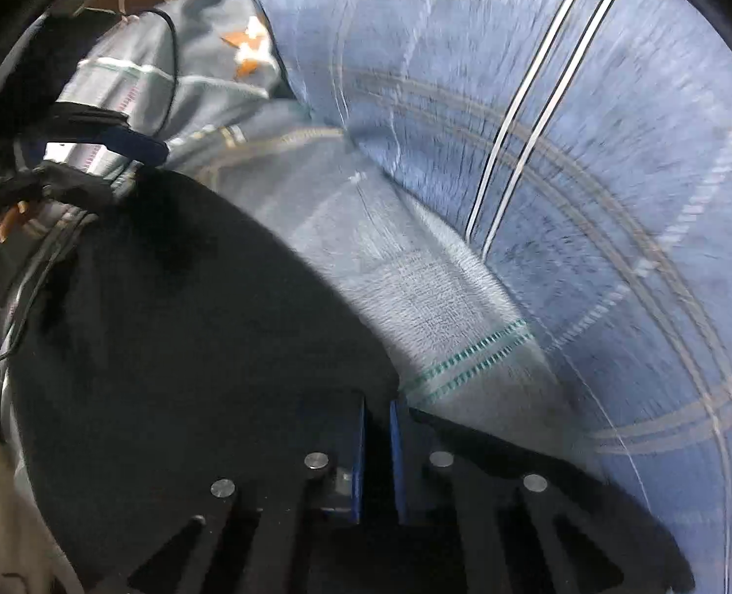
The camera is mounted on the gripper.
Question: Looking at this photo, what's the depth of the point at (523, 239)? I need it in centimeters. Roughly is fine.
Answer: 15 centimeters.

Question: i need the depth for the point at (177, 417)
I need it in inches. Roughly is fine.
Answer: 5 inches.

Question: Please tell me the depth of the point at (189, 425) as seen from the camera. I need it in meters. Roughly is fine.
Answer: 0.12 meters.

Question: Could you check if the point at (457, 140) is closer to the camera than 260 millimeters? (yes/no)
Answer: Yes.

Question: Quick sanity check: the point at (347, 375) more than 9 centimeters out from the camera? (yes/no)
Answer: Yes.

